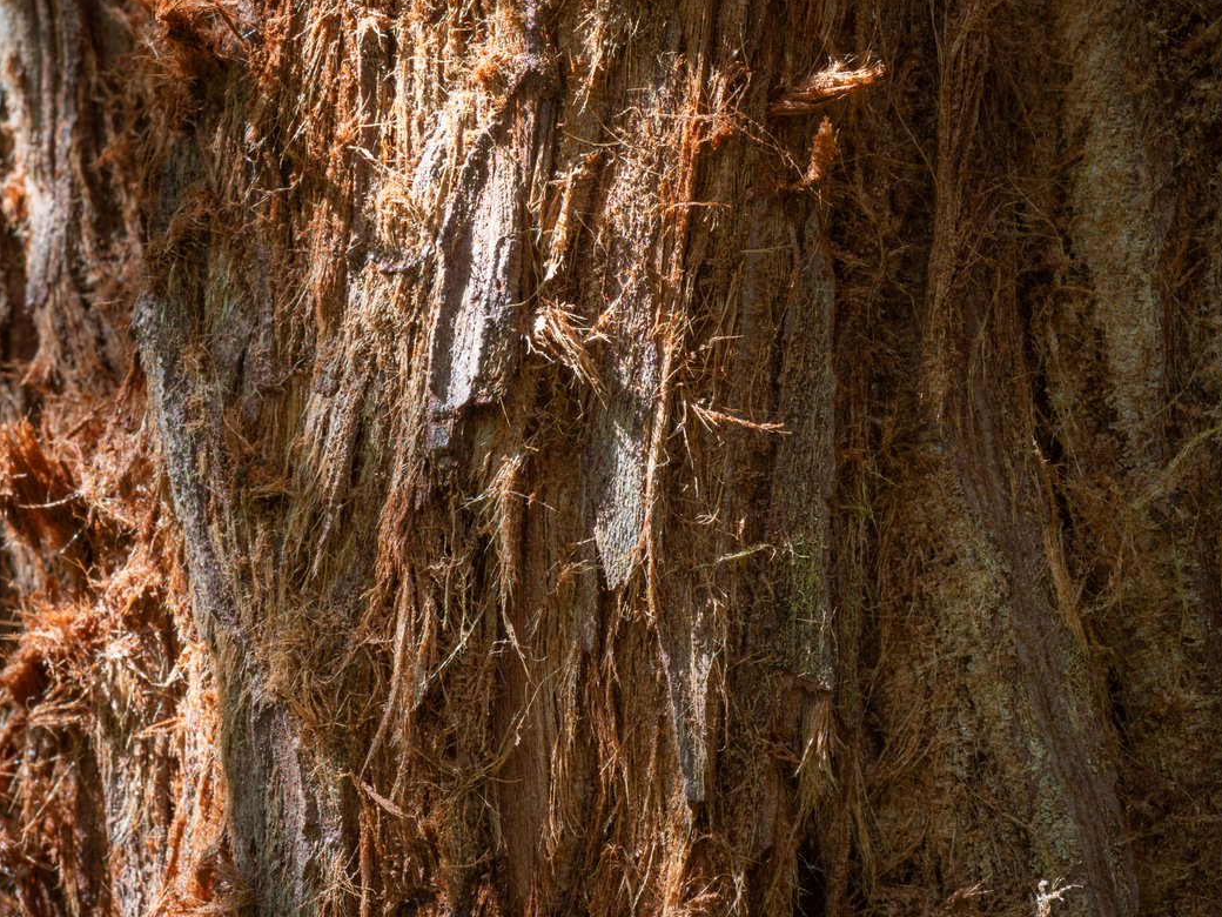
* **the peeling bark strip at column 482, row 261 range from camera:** 69 cm
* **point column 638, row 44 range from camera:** 69 cm
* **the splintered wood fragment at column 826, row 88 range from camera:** 68 cm
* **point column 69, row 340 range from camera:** 84 cm
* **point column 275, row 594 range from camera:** 71 cm
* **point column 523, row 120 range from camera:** 69 cm
